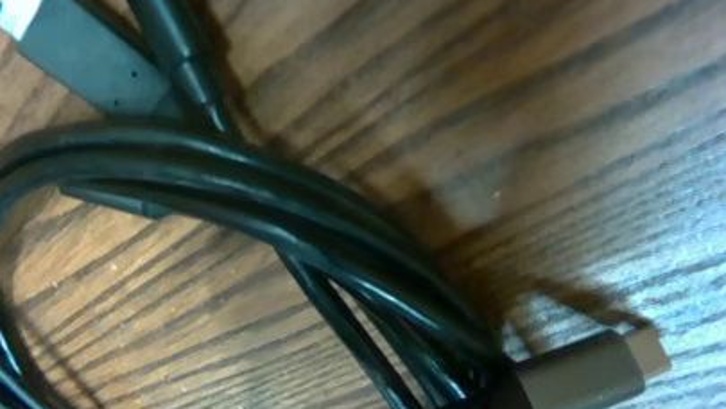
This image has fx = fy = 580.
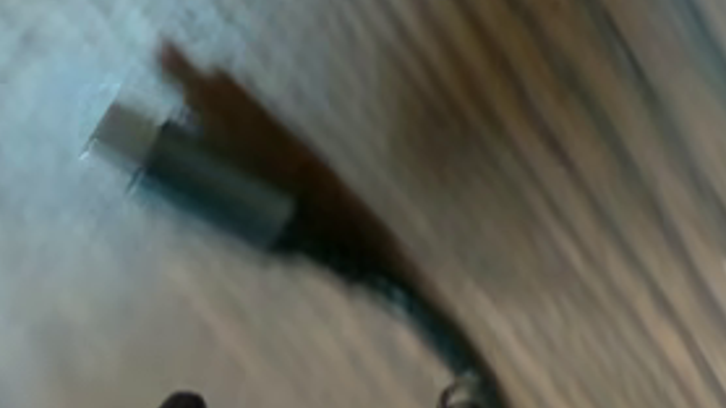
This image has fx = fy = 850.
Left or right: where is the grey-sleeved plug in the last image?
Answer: left
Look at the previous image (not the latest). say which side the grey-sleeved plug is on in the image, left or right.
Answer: right
